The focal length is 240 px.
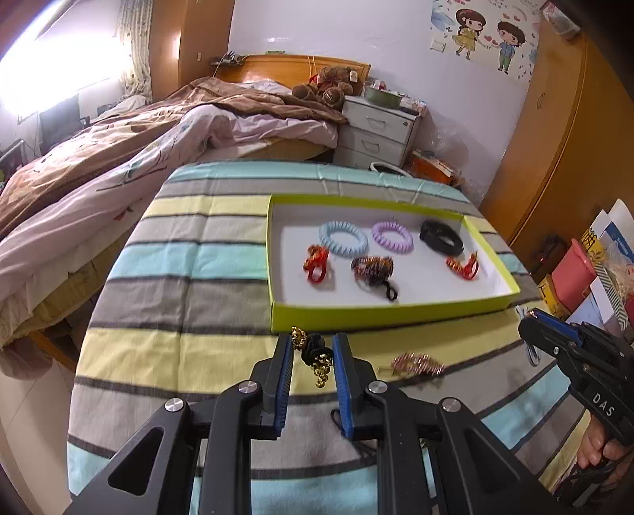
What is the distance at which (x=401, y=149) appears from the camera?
3.590ft

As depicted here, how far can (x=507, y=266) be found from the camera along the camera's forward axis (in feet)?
0.971

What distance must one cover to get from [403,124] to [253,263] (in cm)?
119.1

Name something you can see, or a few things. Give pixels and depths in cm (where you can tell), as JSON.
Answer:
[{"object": "black wristband", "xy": [442, 236]}, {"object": "striped cloth", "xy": [190, 285], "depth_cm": 18.9}, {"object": "dark beaded tie", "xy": [372, 269]}, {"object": "purple coil band", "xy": [392, 236]}, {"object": "blue coil band", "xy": [343, 237]}, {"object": "lime-green tray", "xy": [380, 314], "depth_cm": 17.6}]

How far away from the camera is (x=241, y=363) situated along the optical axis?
156 millimetres

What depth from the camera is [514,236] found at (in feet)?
2.492

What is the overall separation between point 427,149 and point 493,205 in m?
0.564

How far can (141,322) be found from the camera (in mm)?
154

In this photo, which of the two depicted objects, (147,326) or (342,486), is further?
(147,326)

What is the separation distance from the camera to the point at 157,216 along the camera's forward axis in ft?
0.809

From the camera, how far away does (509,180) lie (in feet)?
3.028

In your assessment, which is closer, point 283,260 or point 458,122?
point 283,260

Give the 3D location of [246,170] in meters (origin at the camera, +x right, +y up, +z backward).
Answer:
(-0.108, 0.168, -0.348)

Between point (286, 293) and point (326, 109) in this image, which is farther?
point (326, 109)

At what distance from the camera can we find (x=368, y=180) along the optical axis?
0.386 meters

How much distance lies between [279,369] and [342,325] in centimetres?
10.1

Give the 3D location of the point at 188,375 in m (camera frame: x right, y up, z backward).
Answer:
(-0.086, -0.067, -0.140)

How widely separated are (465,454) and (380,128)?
1347 mm
